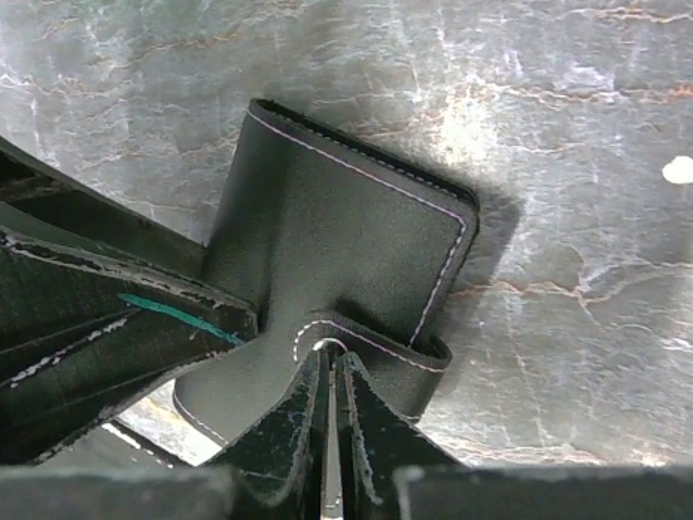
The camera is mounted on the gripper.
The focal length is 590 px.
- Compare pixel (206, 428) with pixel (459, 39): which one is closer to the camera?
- pixel (459, 39)
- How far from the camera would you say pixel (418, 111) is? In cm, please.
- around 15.9 cm
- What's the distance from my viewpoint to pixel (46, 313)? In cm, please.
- around 13.4 cm
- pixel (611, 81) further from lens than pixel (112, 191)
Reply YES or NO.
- NO
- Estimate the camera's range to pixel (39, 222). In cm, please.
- around 12.6 cm
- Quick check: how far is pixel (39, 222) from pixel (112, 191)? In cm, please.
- around 9.8 cm
